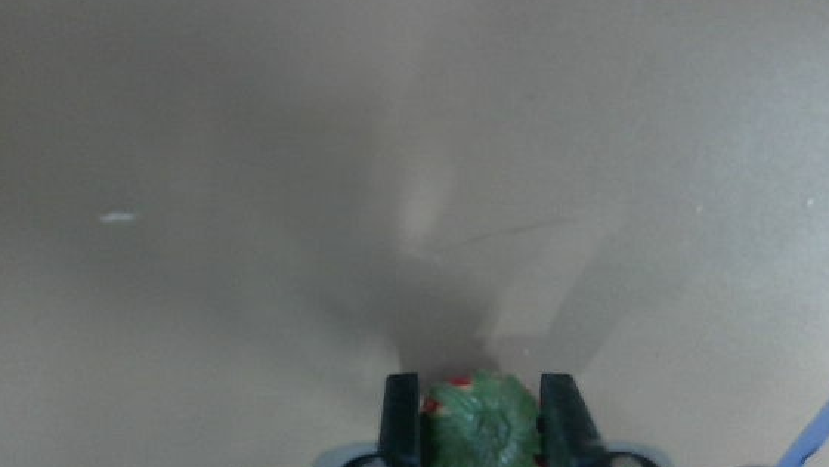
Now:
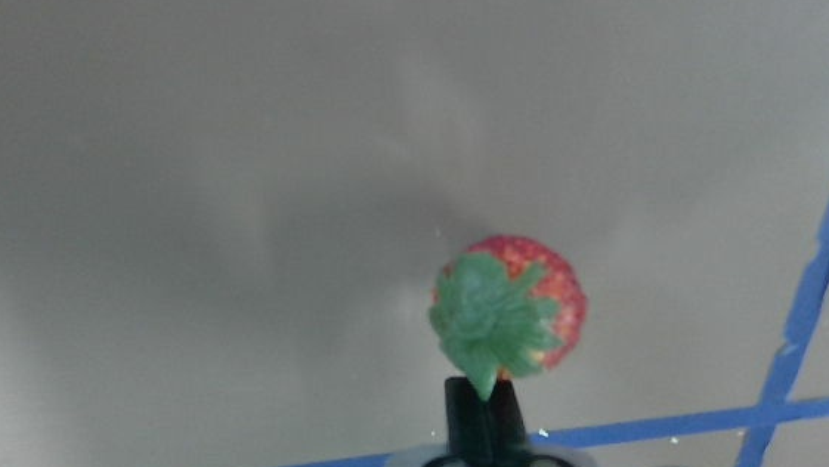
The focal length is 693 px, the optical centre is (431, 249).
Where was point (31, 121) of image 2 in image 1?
[145, 390]
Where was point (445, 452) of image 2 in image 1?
on the gripper
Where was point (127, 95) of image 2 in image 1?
[236, 387]
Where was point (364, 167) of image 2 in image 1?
hidden
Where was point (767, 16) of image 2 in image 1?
[721, 418]
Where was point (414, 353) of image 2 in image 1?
out of view
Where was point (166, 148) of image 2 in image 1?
[248, 424]
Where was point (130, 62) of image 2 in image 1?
[250, 368]
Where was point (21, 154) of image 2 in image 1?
[122, 408]
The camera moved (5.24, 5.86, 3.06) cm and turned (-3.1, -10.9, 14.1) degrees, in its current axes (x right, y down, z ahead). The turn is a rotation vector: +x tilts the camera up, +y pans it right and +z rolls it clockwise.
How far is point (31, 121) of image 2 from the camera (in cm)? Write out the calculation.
Same point in image 1: (145, 390)
Lens distortion: small
Without the rotation = (145, 390) rotated by (3.1, 10.9, -14.1) degrees = (326, 391)
Parallax in x = 326 - 31 = 295 px
Pixels from centre = 326 - 431 = -105 px
Depth = (focal length · move right - pixels from centre · move ahead) / parallax = (693 · 5.24 - (-105) · 3.06) / 295 = (3631.32 - (-321.3)) / 295 = 3952.62 / 295 = 13.4 cm
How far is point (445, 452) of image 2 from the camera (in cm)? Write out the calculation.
Same point in image 1: it moves with the camera, so can't triangulate
Depth by eye ≈ 11.9 cm
